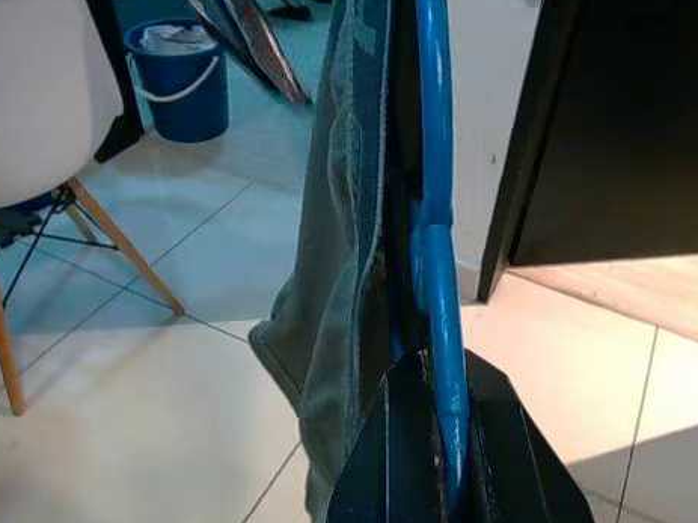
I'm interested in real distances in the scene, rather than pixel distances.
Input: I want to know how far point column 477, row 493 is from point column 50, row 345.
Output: 132.5 centimeters
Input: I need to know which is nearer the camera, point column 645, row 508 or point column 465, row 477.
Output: Point column 465, row 477
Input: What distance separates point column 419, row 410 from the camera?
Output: 7.8 centimeters
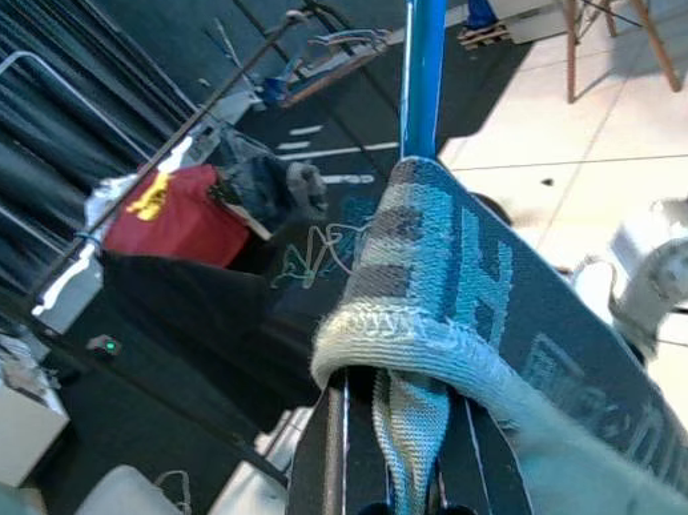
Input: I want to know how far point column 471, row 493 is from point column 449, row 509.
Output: 0.4 centimeters
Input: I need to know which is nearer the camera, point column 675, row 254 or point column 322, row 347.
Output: Point column 322, row 347
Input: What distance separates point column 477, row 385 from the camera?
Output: 8.1 centimeters
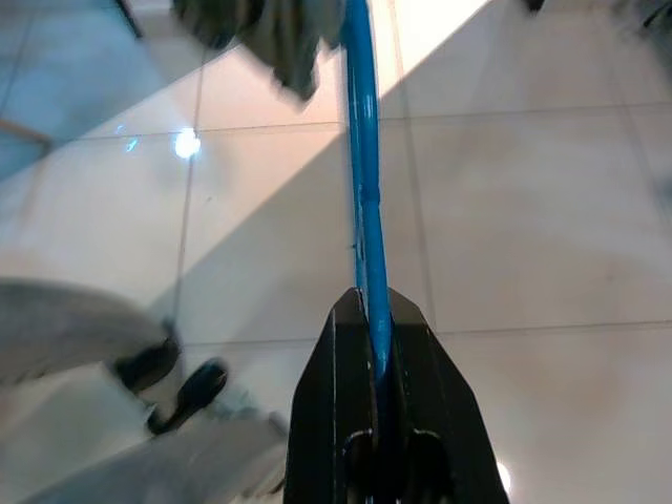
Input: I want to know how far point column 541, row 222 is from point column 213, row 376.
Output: 75.3 centimeters
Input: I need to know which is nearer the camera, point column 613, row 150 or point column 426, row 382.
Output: Point column 426, row 382
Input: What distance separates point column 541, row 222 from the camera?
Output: 91.3 centimeters
